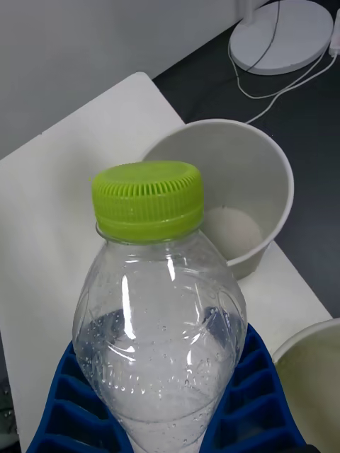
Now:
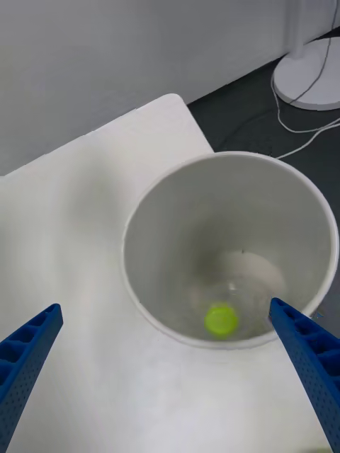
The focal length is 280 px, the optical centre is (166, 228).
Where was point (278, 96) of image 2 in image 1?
[235, 64]
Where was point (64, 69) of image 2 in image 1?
[19, 55]
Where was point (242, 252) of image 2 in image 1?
[222, 207]
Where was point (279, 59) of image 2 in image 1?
[233, 27]
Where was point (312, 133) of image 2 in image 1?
[271, 98]
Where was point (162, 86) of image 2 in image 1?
[122, 64]
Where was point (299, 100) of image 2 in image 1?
[255, 67]
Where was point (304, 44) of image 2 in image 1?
[254, 10]
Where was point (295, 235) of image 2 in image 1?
[263, 183]
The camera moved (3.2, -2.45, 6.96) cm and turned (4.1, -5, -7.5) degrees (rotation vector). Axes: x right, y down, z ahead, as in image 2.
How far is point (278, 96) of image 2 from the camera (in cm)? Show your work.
Match in image 1: (235, 64)
Lens distortion: small
Without the rotation = (235, 64) rotated by (-4.1, 5, 7.5) degrees = (278, 97)
Parallax in y = 97 - 96 = 1 px, too small to triangulate
Depth: about 167.2 cm
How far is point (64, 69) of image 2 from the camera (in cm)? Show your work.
Match in image 1: (19, 55)
Lens distortion: too large to triangulate
Depth: about 139.2 cm
